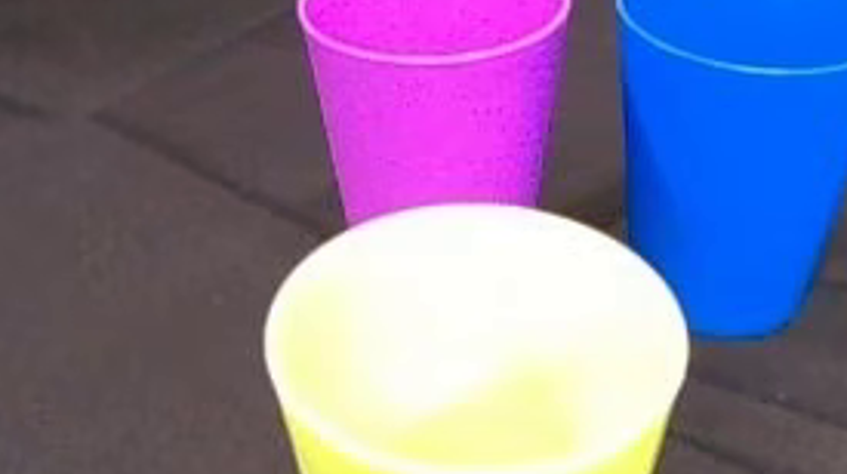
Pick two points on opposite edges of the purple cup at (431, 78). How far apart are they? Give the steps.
Real span ≈ 5.6 cm
Edge pixels: (317, 91), (562, 65)
Apparent span = √((562 − 317)² + (91 − 65)²) = 246 px
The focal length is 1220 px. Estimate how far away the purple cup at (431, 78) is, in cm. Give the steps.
Depth = focal length × real span / apparent span = 1220 × 5.6 / 246 = 27.8 cm
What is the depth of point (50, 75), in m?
0.43
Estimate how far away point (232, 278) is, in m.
0.33
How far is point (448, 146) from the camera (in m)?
0.27
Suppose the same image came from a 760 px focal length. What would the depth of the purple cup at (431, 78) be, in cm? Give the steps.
Depth = focal length × real span / apparent span = 760 × 5.6 / 246 = 17.3 cm
